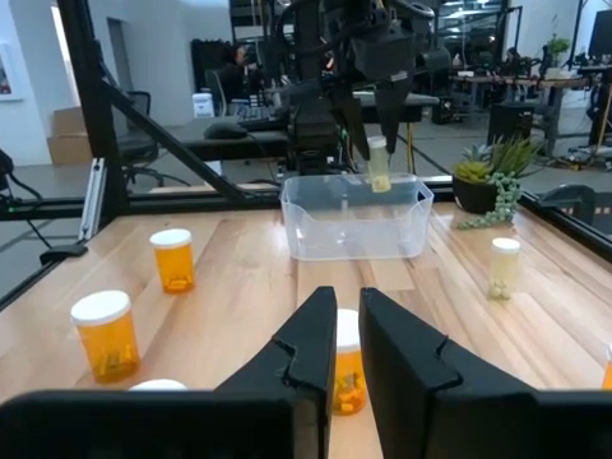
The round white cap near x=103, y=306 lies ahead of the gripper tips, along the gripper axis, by 196 millimeters.
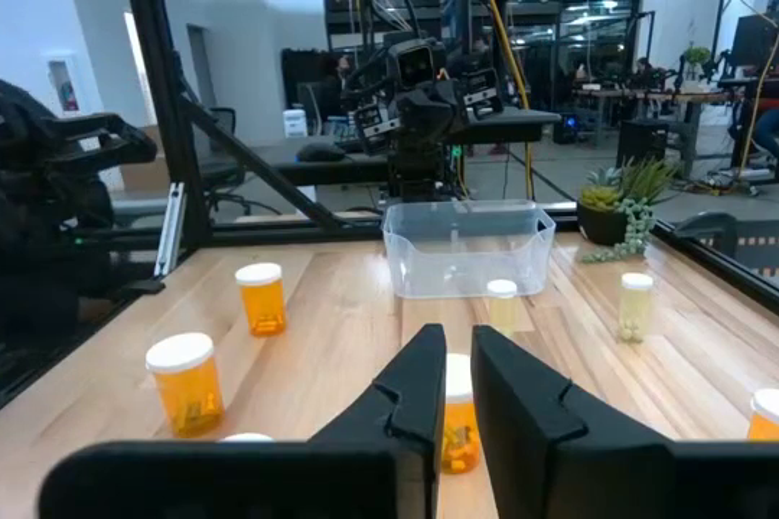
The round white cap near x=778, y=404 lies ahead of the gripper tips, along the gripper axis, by 122 millimeters.
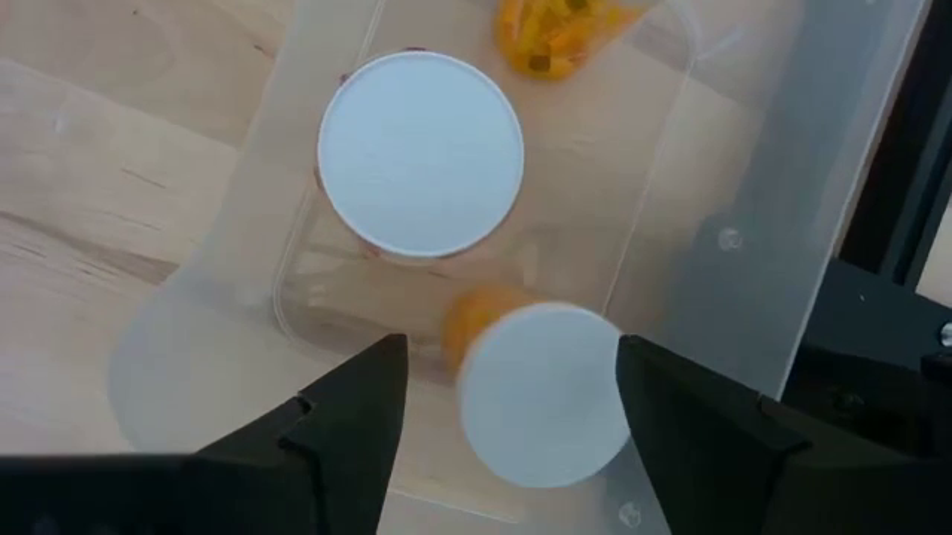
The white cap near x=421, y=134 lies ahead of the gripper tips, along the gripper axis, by 10 millimeters.
